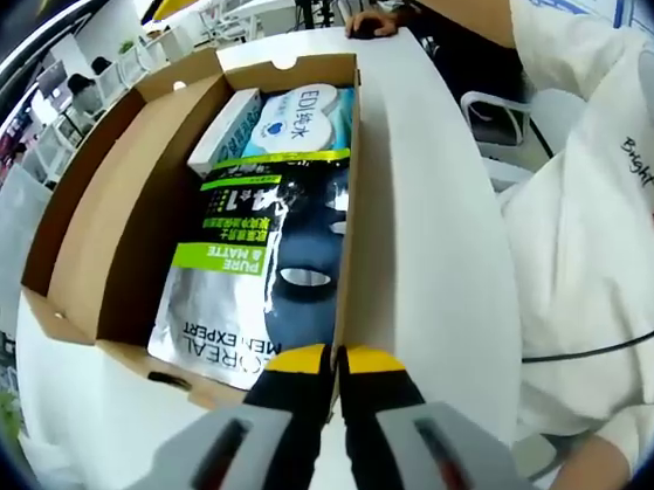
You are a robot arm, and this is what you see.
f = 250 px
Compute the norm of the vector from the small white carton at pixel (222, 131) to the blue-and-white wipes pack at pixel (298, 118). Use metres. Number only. 0.071
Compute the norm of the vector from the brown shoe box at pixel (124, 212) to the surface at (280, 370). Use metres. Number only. 0.160
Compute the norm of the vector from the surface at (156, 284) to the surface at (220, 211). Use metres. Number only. 0.082
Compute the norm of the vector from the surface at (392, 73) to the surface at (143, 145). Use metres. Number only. 0.369
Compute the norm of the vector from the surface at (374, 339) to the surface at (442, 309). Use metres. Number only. 0.058
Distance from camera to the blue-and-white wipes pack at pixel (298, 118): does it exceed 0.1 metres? yes
